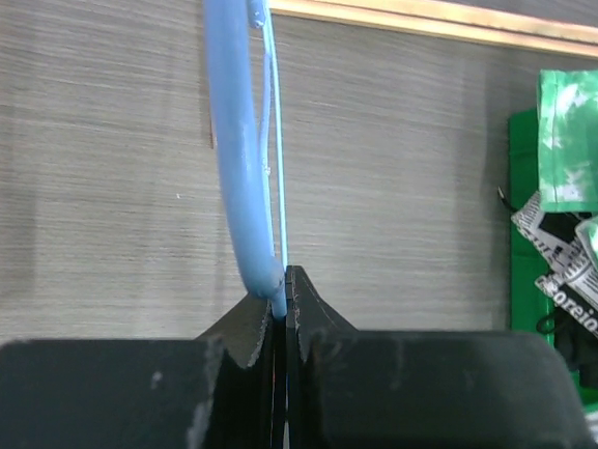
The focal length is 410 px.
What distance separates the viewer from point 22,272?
0.319 m

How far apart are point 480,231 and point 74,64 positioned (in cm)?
45.4

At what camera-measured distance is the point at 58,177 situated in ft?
1.074

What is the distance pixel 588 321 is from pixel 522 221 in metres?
0.115

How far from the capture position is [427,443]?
0.098 feet

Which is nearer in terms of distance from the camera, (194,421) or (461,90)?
(194,421)

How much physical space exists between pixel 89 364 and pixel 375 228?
0.414 m

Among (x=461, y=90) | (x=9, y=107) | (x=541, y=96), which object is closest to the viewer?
(x=9, y=107)

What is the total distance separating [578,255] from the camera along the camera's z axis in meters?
0.403

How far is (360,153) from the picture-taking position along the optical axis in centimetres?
42.6

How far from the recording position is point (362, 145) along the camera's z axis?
42.7cm

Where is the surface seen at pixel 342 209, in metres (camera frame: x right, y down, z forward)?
(0.045, -0.015, 0.420)

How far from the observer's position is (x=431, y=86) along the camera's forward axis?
0.457m

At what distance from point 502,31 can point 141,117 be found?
40.9cm

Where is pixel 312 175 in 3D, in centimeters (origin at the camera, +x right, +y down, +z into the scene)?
(1.3, -4.9, 40.8)

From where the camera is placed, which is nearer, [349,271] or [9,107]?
[9,107]

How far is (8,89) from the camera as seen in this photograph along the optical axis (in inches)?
12.35

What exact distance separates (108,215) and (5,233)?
0.076 meters

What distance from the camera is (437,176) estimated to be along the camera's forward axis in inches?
18.22

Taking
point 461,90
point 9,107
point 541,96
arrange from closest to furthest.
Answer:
1. point 9,107
2. point 541,96
3. point 461,90

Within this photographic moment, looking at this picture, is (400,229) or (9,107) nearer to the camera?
(9,107)

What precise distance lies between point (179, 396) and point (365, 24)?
1.476 feet

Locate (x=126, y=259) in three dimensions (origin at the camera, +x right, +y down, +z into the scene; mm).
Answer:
(-148, 30, 347)
